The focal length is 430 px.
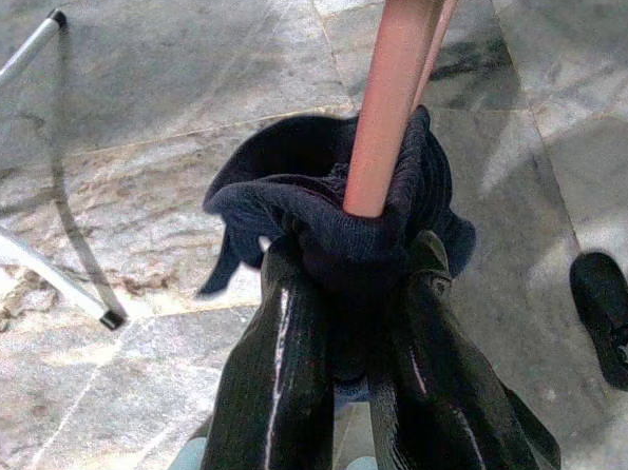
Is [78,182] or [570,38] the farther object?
[78,182]

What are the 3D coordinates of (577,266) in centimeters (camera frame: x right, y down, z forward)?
(39.1, 4.6, 62.3)

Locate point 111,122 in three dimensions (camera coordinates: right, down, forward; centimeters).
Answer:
(-37.8, -20.9, 79.7)

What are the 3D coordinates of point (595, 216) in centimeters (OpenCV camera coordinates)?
(42.7, -2.8, 63.7)

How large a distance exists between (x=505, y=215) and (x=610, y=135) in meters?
0.20

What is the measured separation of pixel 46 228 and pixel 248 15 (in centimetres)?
53.9

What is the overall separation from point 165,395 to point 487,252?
0.57 meters

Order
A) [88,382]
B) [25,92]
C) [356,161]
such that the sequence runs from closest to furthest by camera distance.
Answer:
[356,161], [88,382], [25,92]

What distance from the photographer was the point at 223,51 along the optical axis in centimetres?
77.8

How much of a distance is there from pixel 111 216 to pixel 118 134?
0.15 metres

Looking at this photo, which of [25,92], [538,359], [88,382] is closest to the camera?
[538,359]

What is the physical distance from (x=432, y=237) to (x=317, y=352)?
0.04m

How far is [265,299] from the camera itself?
71 mm

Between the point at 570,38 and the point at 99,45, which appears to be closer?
the point at 570,38

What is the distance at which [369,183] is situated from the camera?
6.7 cm

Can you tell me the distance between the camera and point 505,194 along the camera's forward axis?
0.66 meters

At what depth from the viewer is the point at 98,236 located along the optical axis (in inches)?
30.17

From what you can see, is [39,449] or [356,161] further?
[39,449]

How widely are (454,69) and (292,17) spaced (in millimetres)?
300

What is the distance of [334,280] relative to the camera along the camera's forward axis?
72 millimetres

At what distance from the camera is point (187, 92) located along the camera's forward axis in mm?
779

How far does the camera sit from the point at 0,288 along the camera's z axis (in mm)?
795

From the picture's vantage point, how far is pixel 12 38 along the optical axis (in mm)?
859
